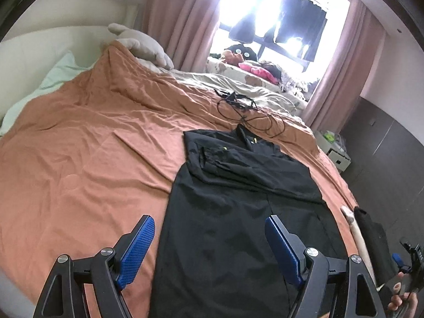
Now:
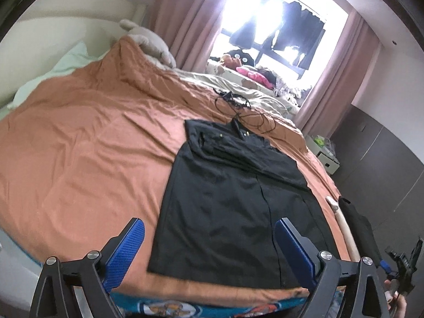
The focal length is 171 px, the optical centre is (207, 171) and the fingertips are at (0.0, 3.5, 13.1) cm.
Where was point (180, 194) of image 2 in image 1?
[177, 239]
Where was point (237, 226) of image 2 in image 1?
[243, 268]
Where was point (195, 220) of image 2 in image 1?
[194, 269]
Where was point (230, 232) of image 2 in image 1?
[235, 278]
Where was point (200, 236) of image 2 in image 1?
[200, 288]
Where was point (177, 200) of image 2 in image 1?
[174, 249]
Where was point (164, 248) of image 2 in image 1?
[161, 305]
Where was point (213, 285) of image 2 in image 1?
out of view
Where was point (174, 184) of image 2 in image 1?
[170, 225]
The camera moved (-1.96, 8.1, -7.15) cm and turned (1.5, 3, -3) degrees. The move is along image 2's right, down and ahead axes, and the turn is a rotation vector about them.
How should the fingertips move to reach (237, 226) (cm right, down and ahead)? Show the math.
Same point in image 1: (243, 268)
Lens distortion: too large to triangulate
Depth by eye ≈ 35.7 cm
Right of the camera ≈ 6.5 cm
Down from the camera ≈ 12.0 cm
Offset = (right, down, depth) - fingertips = (6.5, 12.0, 35.7) - (0.0, 3.5, 13.1) = (6.5, 8.5, 22.6) cm
If I closed now, would that point be between the fingertips? no
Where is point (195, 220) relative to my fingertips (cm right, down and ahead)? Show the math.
Same point in image 1: (194, 269)
Lens distortion: too large to triangulate
Depth by eye ≈ 33.2 cm
Right of the camera ≈ -2.6 cm
Down from the camera ≈ 9.7 cm
Offset = (right, down, depth) - fingertips = (-2.6, 9.7, 33.2) - (0.0, 3.5, 13.1) = (-2.6, 6.2, 20.1) cm
If I closed now, would that point be between the fingertips? no
